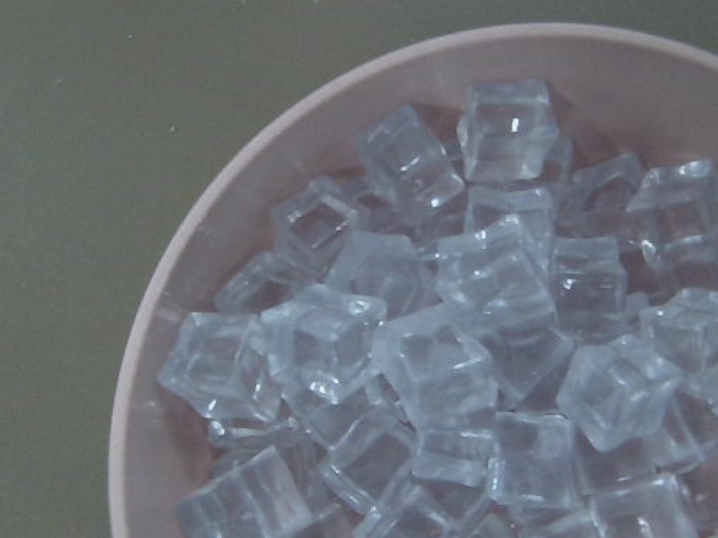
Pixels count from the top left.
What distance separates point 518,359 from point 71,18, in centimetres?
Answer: Looks like 21.7 centimetres.
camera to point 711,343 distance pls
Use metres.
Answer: That's 0.189 metres.
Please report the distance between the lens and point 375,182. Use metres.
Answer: I'd say 0.187 metres.
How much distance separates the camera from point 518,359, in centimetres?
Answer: Around 18.7 centimetres.
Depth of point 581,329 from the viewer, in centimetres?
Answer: 19.8 centimetres from the camera.
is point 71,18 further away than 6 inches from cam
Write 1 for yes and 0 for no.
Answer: 1
